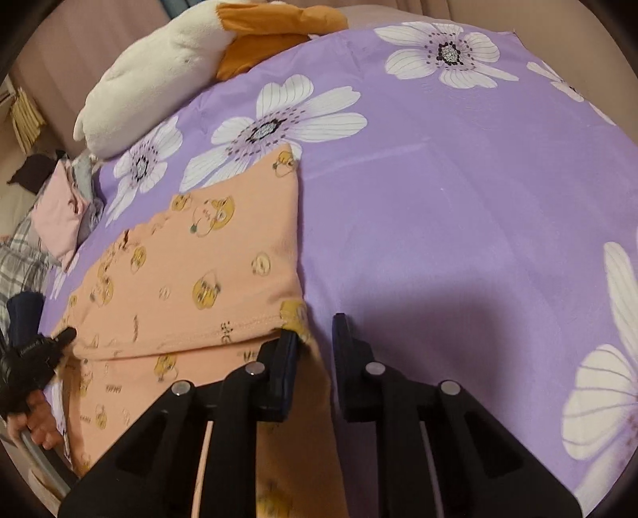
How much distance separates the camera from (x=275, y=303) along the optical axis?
0.13 m

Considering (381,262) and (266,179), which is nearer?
(381,262)

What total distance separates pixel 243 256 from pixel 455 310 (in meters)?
0.13

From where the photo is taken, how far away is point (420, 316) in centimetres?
10.6

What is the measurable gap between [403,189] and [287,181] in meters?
0.08

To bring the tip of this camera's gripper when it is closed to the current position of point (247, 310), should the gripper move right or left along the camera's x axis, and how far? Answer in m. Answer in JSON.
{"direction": "left", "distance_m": 0.041}

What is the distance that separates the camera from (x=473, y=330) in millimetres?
94

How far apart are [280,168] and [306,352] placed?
13.3cm

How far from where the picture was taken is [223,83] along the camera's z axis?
1.039 ft

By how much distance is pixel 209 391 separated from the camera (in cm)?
6.5

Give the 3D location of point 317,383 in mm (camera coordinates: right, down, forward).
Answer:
(-1, 55, 101)

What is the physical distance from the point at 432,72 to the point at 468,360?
37.1cm

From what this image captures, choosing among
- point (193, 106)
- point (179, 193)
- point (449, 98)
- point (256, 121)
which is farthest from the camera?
point (193, 106)

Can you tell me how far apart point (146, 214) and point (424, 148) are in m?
0.33

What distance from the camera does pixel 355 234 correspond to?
0.466ft

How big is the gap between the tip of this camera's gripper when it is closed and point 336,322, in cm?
2.5

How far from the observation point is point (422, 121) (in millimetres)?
186

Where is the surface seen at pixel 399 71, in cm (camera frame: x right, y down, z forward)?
(11.5, -27.7, 26.3)

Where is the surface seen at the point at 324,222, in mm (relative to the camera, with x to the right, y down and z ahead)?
(3, -25, 154)

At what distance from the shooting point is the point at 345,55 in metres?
0.27

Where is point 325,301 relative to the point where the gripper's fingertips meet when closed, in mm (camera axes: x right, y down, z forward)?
(2, -16, -4)

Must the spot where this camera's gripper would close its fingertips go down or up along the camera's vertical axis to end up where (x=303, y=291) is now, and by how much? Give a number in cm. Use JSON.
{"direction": "up", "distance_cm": 2.1}

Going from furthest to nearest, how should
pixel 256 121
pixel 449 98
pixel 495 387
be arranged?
pixel 256 121 → pixel 449 98 → pixel 495 387

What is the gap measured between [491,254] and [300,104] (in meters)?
0.29

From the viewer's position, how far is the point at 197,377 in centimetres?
11.9

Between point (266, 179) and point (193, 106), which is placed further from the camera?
point (193, 106)

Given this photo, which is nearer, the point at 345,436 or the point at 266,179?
the point at 345,436
